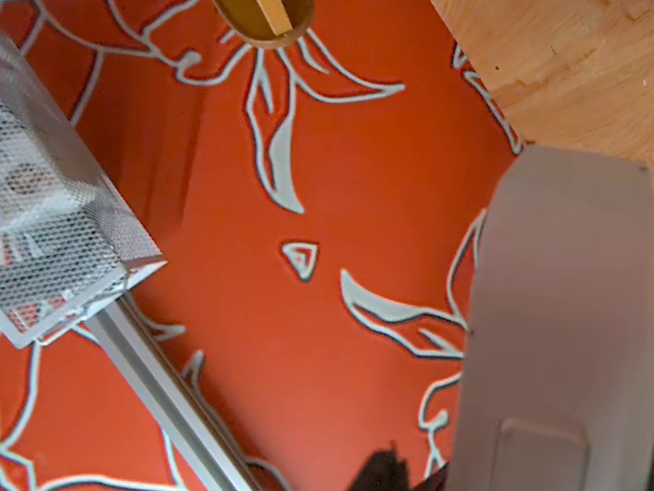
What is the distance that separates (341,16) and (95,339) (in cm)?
38.1

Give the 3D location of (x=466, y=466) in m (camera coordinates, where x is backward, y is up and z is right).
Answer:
(-0.073, -0.023, 0.016)

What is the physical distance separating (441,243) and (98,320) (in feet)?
1.100

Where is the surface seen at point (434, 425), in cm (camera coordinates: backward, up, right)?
(-71.9, -18.6, 12.5)

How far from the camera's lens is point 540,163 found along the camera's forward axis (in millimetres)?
69

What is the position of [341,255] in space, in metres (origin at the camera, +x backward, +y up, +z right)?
(-0.710, -0.008, 0.022)

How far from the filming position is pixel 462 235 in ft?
2.316

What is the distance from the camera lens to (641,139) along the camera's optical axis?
0.365m

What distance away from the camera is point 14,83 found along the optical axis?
1.969 feet

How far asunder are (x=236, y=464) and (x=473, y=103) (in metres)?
0.426

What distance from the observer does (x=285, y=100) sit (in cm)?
70.2

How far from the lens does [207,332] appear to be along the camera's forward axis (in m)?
0.720

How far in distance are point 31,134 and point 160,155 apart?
0.526ft

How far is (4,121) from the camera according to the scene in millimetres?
555

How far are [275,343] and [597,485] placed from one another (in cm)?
65.8

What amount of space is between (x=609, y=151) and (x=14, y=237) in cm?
45.2

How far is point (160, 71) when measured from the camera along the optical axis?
70.4 centimetres

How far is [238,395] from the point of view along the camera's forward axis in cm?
72.2
